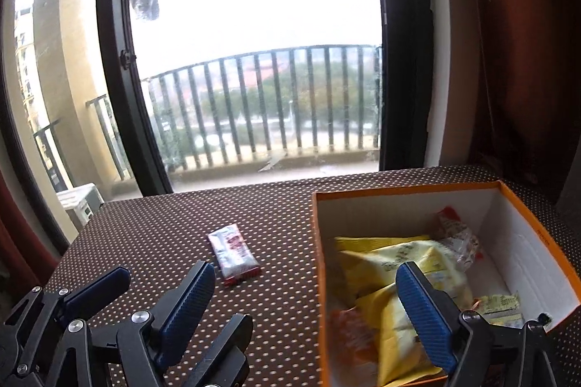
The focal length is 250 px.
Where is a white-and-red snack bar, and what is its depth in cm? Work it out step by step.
Location: (233, 253)
Edge pixels: (216, 261), (248, 248)
Apparent size = sqrt((248 - 216)**2 + (261 - 248)**2) = 35 px
True size ~ 5.3 cm
Distance from the camera = focal length * true size / apparent size = 250 * 5.3 / 35 = 37.9 cm
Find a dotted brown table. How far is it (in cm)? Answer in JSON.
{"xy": [175, 239], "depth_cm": 42.3}
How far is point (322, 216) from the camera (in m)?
0.321
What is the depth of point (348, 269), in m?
0.211
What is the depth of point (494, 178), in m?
0.500
